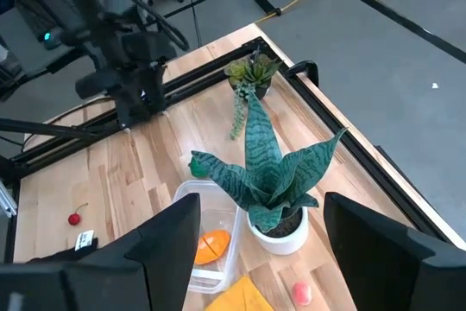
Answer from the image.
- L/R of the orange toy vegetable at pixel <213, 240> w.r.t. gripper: Left
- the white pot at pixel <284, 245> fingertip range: 35 cm
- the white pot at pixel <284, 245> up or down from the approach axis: Down
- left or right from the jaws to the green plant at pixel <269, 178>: Right
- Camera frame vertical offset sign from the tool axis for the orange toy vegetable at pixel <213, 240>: Down
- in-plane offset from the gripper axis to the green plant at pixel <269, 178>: Right 3 cm and down 11 cm
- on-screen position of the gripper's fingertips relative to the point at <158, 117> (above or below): Below
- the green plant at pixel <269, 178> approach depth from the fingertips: 27 cm
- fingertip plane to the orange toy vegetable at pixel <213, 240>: 31 cm
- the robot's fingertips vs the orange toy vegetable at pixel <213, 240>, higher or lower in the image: Higher
